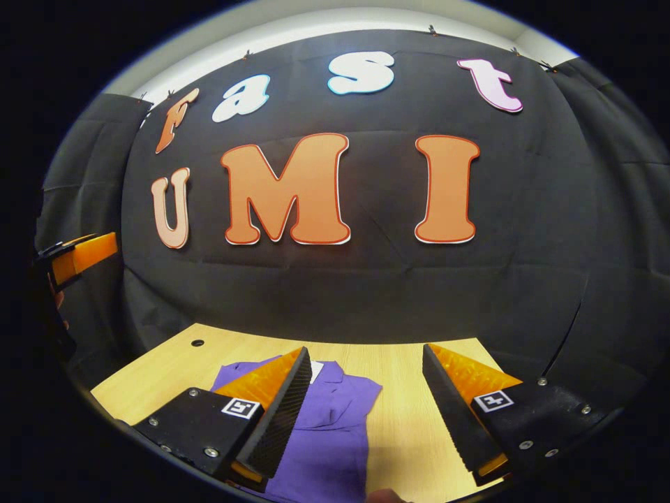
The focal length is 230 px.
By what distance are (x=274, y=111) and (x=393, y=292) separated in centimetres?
62.9

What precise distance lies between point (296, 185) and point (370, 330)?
502 mm

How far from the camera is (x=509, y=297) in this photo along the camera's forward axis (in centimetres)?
50.6

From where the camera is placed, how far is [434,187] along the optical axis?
17.75 inches

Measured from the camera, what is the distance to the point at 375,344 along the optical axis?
0.658 m

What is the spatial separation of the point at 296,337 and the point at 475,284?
1.928 ft

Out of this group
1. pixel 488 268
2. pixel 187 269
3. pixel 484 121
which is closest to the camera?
pixel 484 121

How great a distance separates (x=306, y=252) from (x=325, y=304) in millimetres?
181

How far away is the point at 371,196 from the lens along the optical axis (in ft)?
1.585

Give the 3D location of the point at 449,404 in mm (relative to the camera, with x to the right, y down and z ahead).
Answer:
(53, 84, 73)

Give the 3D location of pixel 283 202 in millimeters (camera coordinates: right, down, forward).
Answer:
(-124, -133, 515)

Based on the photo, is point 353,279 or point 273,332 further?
point 273,332

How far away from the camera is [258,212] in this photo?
535 mm

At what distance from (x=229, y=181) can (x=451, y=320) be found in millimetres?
769

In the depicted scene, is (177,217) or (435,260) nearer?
(435,260)

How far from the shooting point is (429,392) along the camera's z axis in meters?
0.390

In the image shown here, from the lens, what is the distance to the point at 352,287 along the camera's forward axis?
580 millimetres

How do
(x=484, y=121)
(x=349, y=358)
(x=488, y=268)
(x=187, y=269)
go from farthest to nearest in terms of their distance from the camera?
(x=187, y=269), (x=349, y=358), (x=488, y=268), (x=484, y=121)

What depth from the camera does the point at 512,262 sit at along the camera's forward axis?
0.474 metres

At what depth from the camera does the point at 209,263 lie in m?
0.636

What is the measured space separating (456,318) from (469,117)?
636 mm

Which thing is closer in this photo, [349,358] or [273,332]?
[349,358]

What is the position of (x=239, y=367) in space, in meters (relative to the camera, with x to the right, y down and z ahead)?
(-0.279, 0.364, 0.513)
